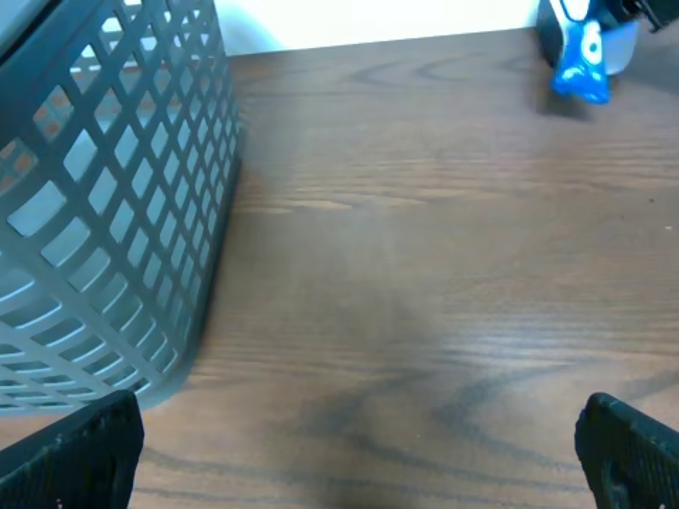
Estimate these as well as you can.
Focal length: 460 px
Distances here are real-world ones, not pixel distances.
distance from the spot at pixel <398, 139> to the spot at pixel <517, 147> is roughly 131mm
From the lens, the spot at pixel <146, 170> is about 300mm away.
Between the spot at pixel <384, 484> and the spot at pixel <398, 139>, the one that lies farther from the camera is the spot at pixel <398, 139>.
